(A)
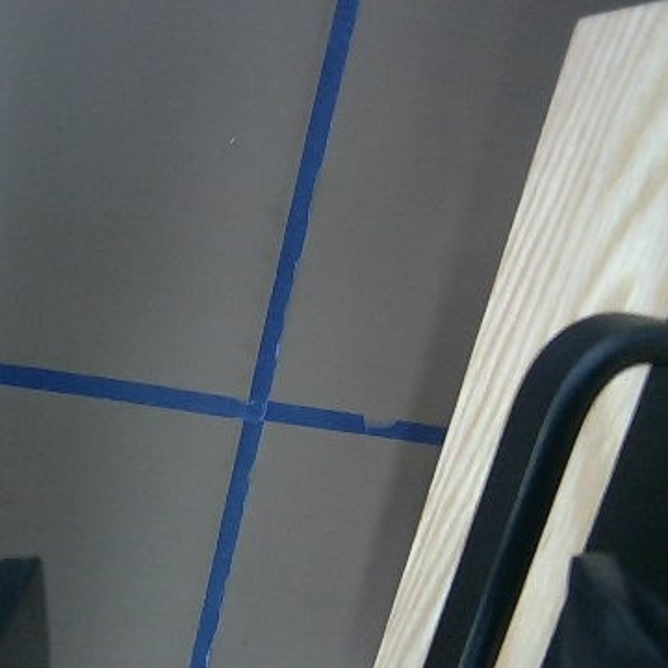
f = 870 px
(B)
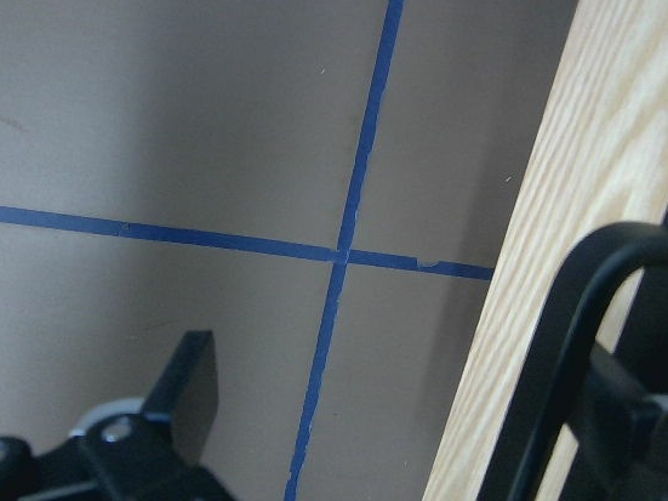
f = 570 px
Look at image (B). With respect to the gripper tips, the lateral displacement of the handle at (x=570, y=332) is 3.7 cm to the right.
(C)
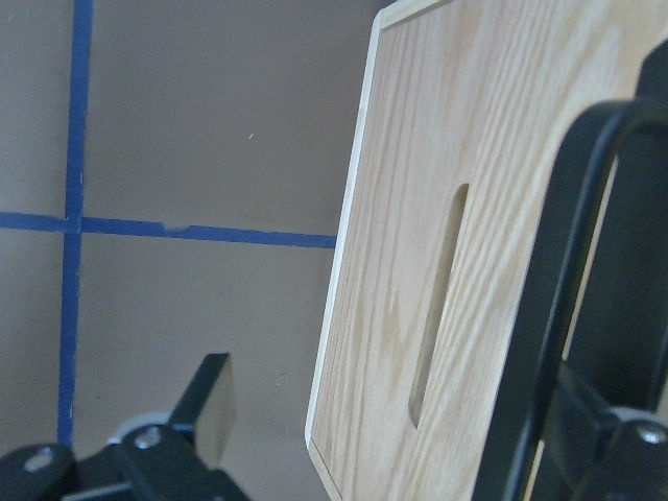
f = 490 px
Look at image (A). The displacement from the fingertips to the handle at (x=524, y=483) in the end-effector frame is 3.6 cm to the right, 2.2 cm up and 1.0 cm back.
